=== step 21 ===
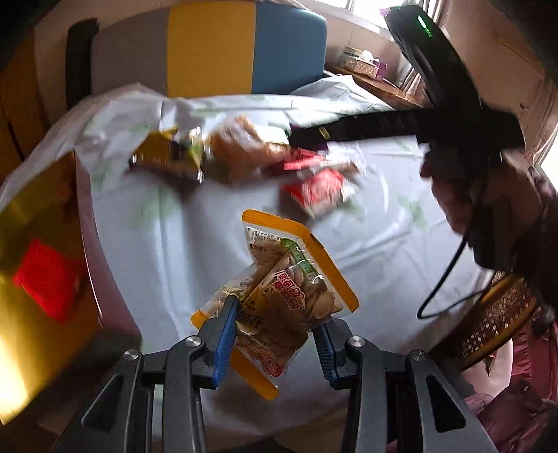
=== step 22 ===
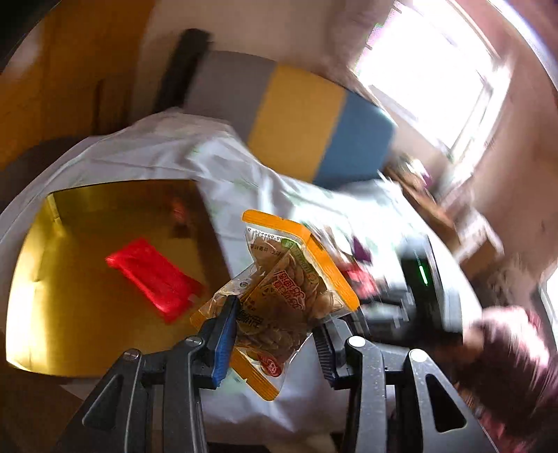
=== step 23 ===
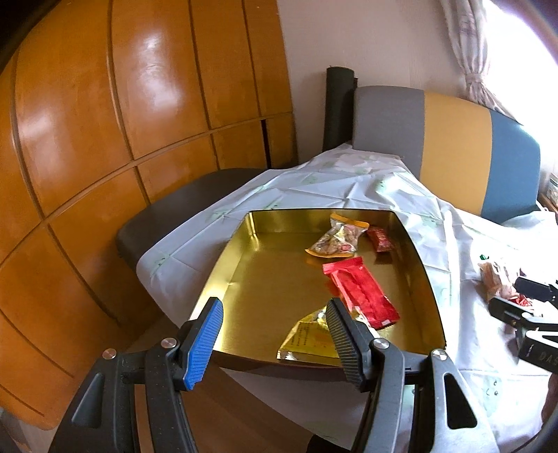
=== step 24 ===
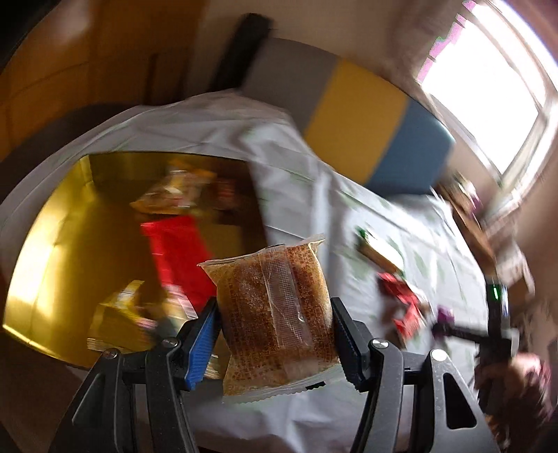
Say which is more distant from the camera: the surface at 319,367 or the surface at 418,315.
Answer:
The surface at 418,315.
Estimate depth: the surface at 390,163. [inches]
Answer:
35.2 in.
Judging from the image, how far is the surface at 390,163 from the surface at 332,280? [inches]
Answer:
35.7 in.
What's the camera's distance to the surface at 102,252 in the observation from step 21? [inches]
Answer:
6.1 in.
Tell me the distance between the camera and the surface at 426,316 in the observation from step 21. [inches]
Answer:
6.7 in.
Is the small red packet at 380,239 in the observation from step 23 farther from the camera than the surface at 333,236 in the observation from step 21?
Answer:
Yes.
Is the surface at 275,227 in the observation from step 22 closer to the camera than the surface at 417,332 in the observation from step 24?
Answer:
Yes.
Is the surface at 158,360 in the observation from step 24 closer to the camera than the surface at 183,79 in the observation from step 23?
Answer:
Yes.
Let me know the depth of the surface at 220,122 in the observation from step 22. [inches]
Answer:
31.6 in.
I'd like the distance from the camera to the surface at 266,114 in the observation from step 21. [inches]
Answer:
13.5 in.
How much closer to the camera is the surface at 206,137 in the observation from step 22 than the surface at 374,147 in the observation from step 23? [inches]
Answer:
15.3 in.
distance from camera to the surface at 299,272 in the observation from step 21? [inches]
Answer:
3.9 in.
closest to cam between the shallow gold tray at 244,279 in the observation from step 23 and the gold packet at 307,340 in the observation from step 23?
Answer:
The gold packet.
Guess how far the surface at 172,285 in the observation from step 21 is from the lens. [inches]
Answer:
6.1 in.
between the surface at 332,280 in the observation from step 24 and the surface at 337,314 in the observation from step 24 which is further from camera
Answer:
The surface at 332,280 in the observation from step 24.
